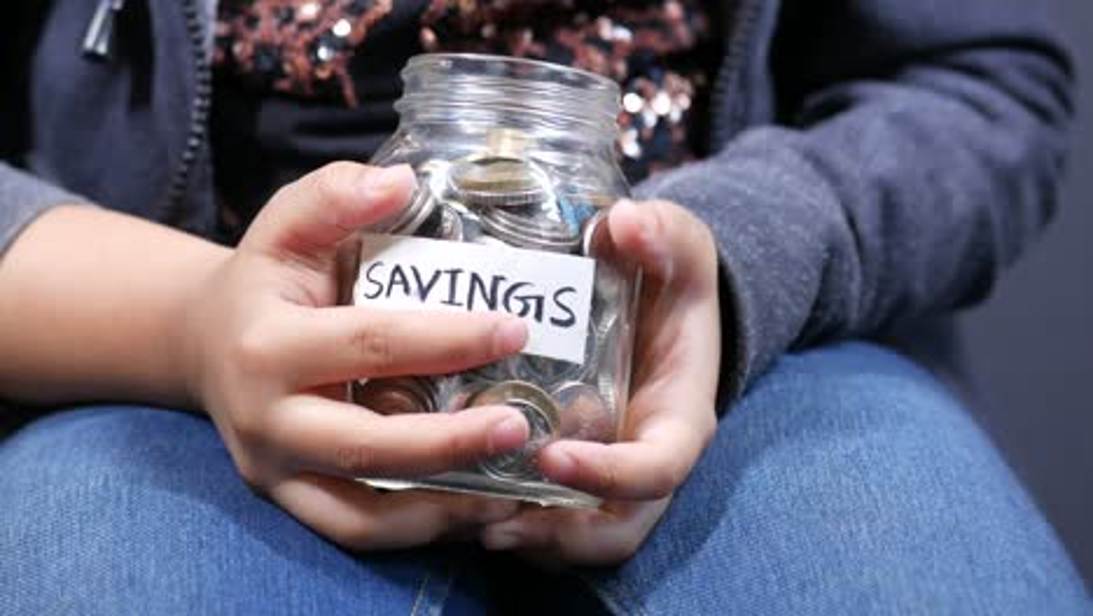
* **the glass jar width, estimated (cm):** 6.6
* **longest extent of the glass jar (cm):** 11.5
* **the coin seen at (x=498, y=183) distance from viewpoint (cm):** 48.1
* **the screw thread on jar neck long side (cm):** 5.9
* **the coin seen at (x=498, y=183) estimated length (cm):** 2.6
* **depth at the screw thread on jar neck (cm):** 49.9
